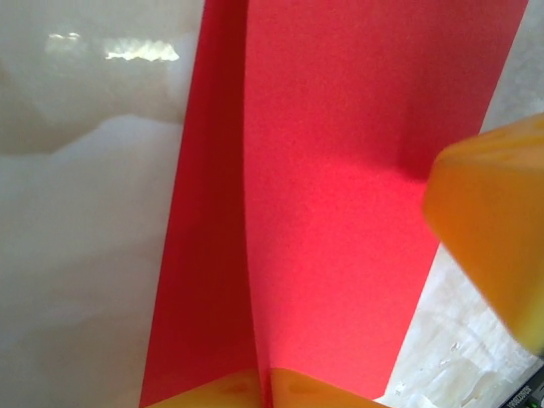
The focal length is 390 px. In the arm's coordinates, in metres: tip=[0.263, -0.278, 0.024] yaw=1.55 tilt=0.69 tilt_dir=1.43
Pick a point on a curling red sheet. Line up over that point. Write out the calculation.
Curling red sheet: pixel (358, 87)
Going straight down, the gripper lands at: (249, 364)
Error right in the image ≈ 0.032 m
Error up in the image ≈ 0.063 m
Image right, in the arm's axes = (cos(yaw), sin(yaw)) = (cos(1.55), sin(1.55)) = (0.021, 1.000)
Image up, in the arm's axes = (-sin(yaw), cos(yaw)) = (-1.000, 0.021)
Move = error right · image right + error up · image up = 0.032 · (0.021, 1.000) + 0.063 · (-1.000, 0.021) = (-0.062, 0.033) m
New position = tip + move = (0.263, -0.278) + (-0.062, 0.033) = (0.201, -0.245) m
Length of the move = √((-0.062)² + 0.033²) = 0.070 m
Lined up before the move (within 0.02 m)? 0.070 ≥ 0.02, so no
